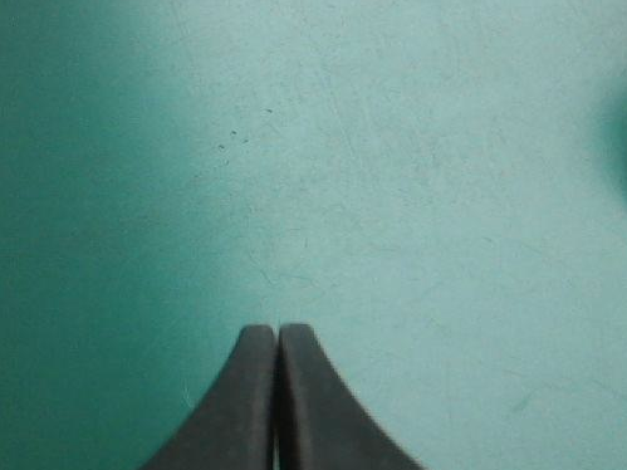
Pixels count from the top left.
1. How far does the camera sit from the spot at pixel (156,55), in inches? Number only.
16.5
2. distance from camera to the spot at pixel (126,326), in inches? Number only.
14.0
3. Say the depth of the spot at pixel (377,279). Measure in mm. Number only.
372
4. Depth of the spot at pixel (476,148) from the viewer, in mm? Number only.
404
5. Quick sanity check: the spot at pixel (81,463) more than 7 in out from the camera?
yes
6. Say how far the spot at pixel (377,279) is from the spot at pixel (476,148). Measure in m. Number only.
0.110
